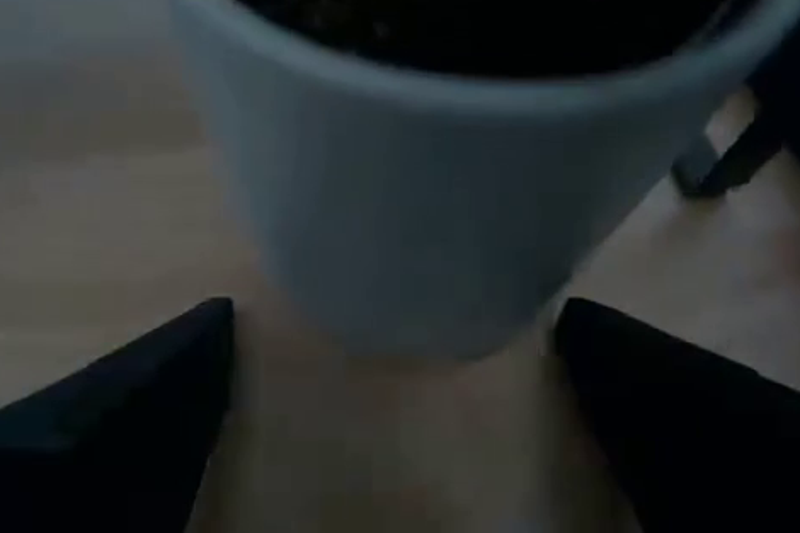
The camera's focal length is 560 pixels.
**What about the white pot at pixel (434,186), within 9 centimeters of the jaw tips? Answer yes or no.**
Yes

